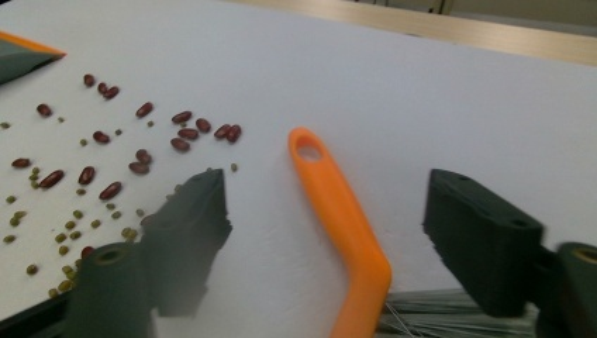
### Is point 289,313 less than 10 centimetres from the camera? Answer yes or no.
No.

### what is distance of point 542,120 to the camera
[cm]
21.2 centimetres.

### Q: distance between point 494,85 and point 497,76? [cm]
1.3 centimetres.

### Is point 494,85 in front of point 362,188, as seen from the camera? Answer yes or no.
No.

### Point 259,57 — depth? [cm]
29.4 centimetres.

### Point 497,76 and point 435,317: which of them is farther from the lens?
Point 497,76.

